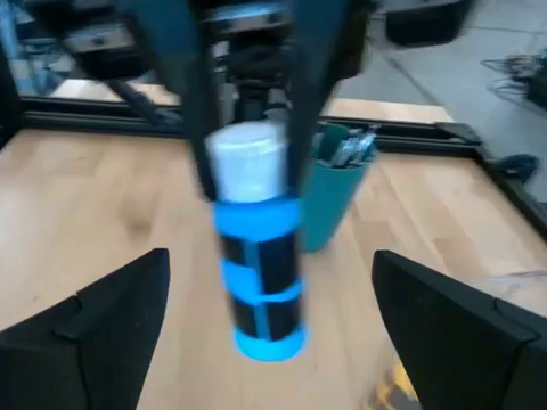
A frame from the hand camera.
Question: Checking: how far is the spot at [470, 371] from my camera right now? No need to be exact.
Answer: 3 inches

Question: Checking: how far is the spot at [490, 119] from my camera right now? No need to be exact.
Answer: 113 inches

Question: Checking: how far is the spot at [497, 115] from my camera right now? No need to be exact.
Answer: 116 inches

